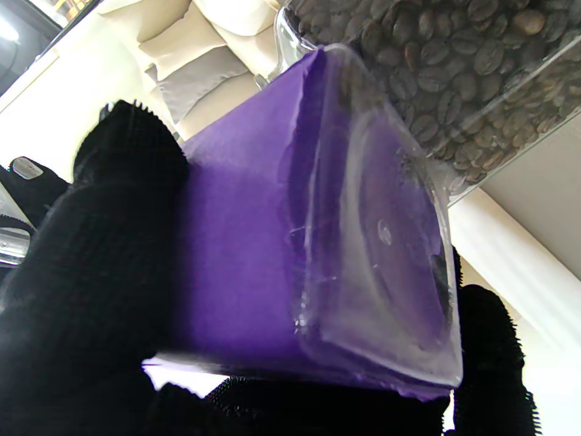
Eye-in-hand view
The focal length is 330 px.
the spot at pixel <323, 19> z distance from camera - 0.124 meters
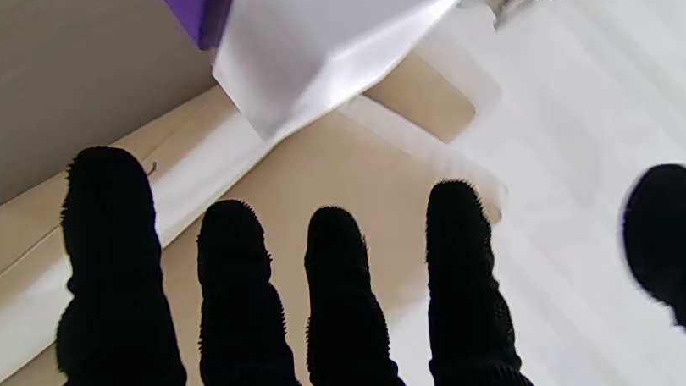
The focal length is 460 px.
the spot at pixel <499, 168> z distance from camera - 0.504 meters
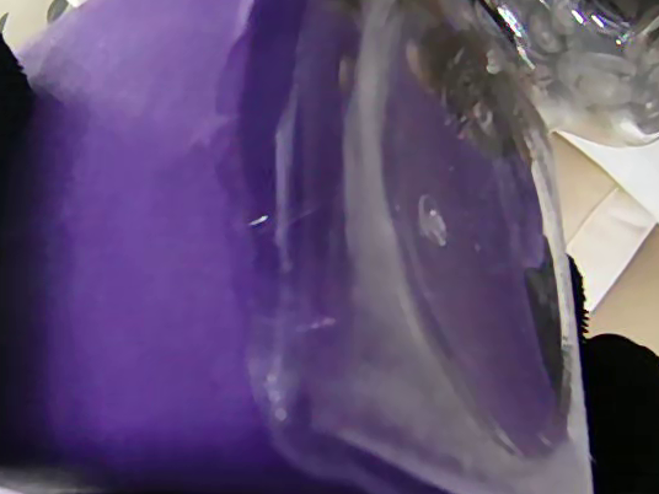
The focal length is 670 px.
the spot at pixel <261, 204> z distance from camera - 0.062 meters
